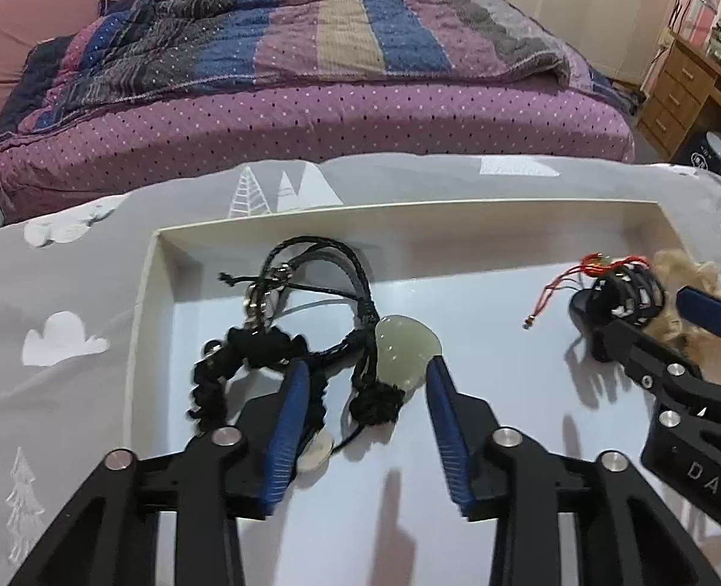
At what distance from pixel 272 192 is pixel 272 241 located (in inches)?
2.17

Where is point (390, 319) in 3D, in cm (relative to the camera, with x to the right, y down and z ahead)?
(1.3, 1.2, 16.6)

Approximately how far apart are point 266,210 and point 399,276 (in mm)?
90

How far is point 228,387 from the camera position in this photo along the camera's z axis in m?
0.161

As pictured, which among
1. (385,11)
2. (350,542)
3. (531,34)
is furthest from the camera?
(385,11)

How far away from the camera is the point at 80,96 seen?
29.04 inches

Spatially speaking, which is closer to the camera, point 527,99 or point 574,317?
point 574,317

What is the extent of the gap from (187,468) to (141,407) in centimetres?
8.6

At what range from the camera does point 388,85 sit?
0.765 metres

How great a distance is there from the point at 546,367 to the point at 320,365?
0.377ft

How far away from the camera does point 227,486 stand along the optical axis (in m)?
0.066

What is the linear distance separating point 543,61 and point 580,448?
0.972m

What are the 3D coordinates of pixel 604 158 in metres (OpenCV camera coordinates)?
(0.713, -0.384, 0.855)

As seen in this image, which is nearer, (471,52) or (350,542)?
(350,542)

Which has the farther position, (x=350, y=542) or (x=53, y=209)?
(x=53, y=209)

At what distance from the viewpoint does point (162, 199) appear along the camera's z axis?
8.71 inches

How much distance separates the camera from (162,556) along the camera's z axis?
11.1cm

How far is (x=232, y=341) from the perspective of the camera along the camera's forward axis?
0.472 feet

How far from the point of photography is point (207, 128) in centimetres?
73.3

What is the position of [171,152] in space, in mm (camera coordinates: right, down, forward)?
(-450, -328, 749)

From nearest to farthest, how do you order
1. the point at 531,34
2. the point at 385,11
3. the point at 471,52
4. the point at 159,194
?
the point at 159,194
the point at 471,52
the point at 531,34
the point at 385,11

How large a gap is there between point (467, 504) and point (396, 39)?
1.029 m

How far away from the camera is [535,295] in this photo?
193 millimetres
